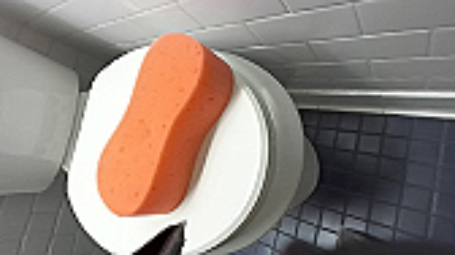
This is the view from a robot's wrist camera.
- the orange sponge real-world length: 215 mm
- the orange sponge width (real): 109 mm
